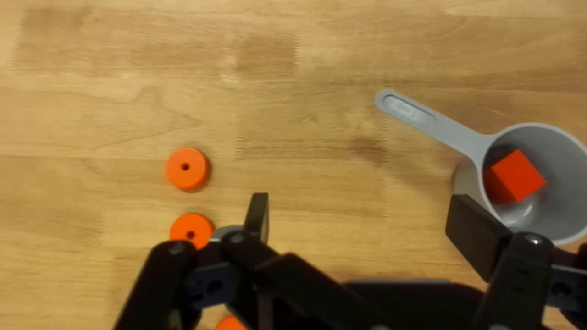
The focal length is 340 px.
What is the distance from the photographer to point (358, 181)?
11.65 inches

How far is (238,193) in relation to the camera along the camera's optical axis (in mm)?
295

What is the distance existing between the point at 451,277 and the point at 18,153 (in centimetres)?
39.4

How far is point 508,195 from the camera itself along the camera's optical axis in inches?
10.31

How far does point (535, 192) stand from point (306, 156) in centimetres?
19.8

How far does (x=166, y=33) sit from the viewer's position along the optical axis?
0.33 m

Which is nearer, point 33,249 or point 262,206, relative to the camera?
point 262,206

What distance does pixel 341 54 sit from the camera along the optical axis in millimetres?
320

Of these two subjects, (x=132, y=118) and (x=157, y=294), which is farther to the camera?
(x=132, y=118)

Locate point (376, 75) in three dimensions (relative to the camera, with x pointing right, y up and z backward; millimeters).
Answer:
(77, 86, -315)

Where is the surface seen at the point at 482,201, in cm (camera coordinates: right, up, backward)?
(13.1, -2.5, -23.5)

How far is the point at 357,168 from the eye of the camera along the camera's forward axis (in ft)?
0.98

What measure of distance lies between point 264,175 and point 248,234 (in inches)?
7.09

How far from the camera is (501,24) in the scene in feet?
1.06

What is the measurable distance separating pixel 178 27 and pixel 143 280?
0.969 feet

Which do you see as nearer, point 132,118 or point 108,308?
point 108,308

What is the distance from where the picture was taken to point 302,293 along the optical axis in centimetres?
8.3

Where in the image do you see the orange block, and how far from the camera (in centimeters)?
(516, 176), 25.8 centimeters
